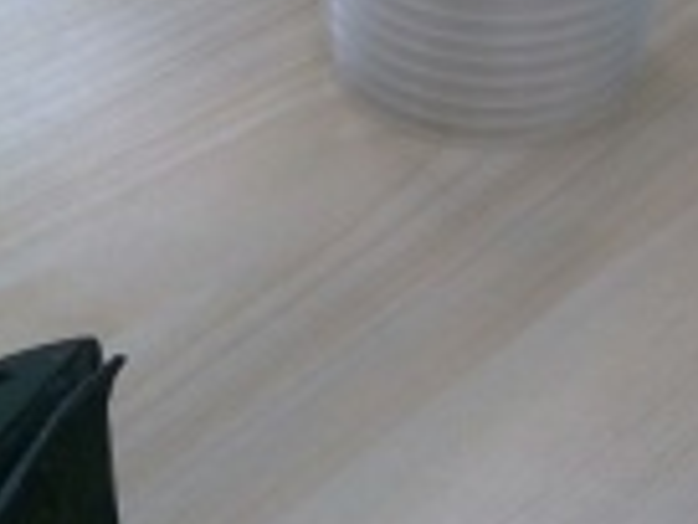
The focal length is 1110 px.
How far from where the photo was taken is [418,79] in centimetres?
22.3

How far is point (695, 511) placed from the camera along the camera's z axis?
171 mm

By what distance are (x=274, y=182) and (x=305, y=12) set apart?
0.186ft

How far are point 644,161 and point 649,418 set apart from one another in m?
0.064

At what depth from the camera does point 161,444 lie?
18.1 centimetres

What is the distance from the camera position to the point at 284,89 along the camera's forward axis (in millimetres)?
242

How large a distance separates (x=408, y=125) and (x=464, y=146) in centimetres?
1.2

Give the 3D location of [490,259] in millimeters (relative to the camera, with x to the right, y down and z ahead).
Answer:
(27, 0, 208)

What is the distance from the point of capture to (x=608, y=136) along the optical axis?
0.231 metres

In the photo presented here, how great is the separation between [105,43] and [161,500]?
0.120 metres

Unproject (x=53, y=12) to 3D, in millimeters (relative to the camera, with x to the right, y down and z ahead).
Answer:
(-67, -57, 262)

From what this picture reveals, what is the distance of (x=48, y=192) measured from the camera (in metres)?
0.222

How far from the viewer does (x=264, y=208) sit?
218mm

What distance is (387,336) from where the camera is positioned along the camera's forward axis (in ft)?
0.642

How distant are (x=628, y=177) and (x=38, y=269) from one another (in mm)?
116

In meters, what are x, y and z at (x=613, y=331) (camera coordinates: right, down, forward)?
(0.047, 0.012, 0.196)

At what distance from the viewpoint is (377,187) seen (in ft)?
0.727

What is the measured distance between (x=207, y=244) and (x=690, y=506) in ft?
0.326
